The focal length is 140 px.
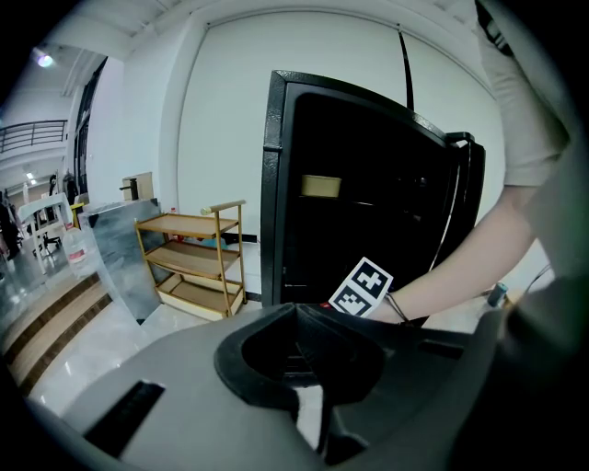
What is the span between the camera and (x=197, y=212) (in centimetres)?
100.2

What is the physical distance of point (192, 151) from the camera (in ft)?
2.77

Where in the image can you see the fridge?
[367, 184]

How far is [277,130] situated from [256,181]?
836 millimetres

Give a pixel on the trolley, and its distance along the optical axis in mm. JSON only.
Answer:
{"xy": [188, 261], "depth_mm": 739}

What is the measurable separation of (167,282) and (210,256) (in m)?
0.55

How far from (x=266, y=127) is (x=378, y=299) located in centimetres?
28.5

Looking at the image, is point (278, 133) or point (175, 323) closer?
point (278, 133)

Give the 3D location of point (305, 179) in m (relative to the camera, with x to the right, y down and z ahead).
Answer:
(0.027, -0.132, 0.320)

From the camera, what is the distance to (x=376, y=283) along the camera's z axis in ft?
0.65

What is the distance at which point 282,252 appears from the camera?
0.21 meters

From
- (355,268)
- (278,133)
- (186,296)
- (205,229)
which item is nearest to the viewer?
(278,133)

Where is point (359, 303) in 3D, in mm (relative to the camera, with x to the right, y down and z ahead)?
(104, 108, 195)

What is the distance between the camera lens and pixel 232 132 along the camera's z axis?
80.2 centimetres

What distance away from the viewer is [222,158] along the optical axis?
2.839 feet

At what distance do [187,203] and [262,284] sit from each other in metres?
1.17

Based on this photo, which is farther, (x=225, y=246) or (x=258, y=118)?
(x=225, y=246)

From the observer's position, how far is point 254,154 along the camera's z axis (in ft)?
2.79

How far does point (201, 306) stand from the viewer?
0.74m
